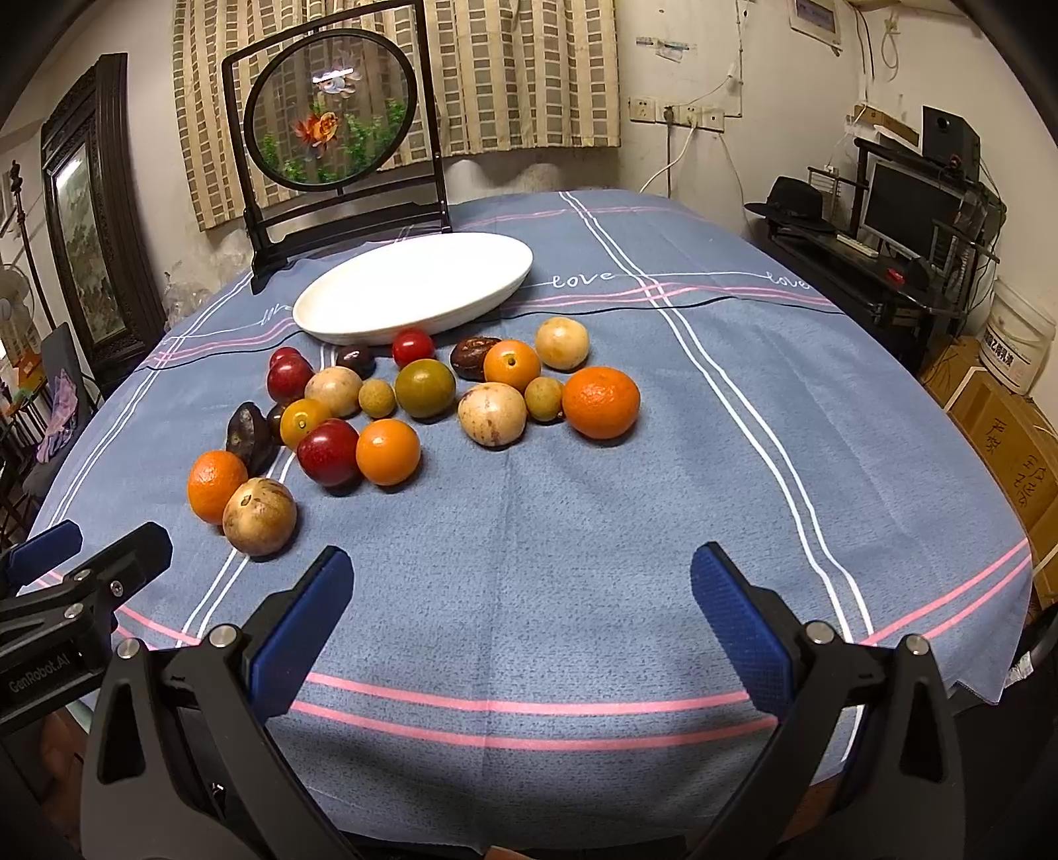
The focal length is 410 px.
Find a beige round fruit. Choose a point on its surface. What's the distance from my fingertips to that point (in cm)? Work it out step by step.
Where the fingertips would meet: at (527, 544), depth ≈ 12.9 cm
Beige round fruit: at (494, 407), depth ≈ 22.5 cm
Ahead = object depth - fingertip depth = 22.5 - 12.9 = 9.6 cm
Right of the fingertips ≈ -1.7 cm
Down from the fingertips ≈ -5.0 cm
Total distance = √(ahead² + right² + down²) = √(9.6² + (-1.7)² + (-5.0)²) = 11.0 cm
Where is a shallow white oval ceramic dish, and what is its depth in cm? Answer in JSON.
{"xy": [438, 282], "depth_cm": 42.4}
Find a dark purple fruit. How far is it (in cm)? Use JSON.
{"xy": [358, 359], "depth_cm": 29.7}
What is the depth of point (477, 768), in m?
0.103
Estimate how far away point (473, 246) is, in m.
0.458
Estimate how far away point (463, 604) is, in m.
0.158
